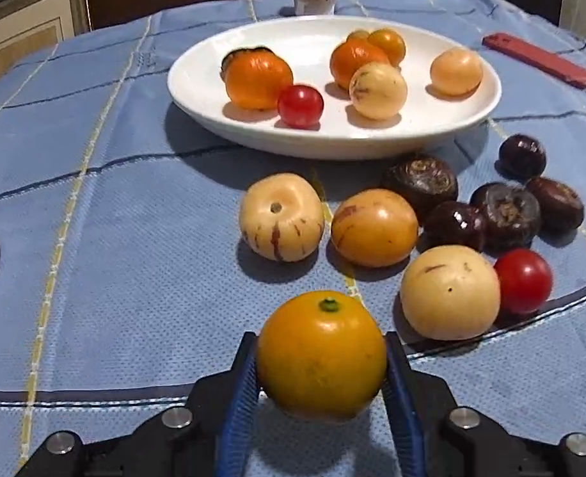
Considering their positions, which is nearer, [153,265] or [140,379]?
[140,379]

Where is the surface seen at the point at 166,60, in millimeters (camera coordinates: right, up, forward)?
(-143, 197, 390)

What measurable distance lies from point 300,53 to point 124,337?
0.998 ft

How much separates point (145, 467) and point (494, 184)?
0.20m

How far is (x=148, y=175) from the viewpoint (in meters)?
0.24

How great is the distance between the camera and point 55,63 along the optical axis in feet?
1.45

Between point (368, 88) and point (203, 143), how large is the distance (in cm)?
11.9

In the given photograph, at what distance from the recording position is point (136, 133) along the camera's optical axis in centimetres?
28.2

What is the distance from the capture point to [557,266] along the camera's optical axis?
0.18 m

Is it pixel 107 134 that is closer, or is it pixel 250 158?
pixel 250 158

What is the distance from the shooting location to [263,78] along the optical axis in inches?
9.74

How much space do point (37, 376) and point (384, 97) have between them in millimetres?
254

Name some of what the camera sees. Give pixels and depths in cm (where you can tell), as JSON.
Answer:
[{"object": "orange", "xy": [321, 353], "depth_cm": 9.5}, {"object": "white plate", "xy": [260, 125]}, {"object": "red phone", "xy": [536, 58], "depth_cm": 38.3}]

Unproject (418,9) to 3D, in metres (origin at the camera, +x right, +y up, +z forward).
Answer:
(0.192, 0.365, 0.526)

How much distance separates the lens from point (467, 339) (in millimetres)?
156

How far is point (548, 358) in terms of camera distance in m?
0.15

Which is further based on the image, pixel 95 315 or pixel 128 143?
pixel 128 143

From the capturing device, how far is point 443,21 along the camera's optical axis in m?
0.49
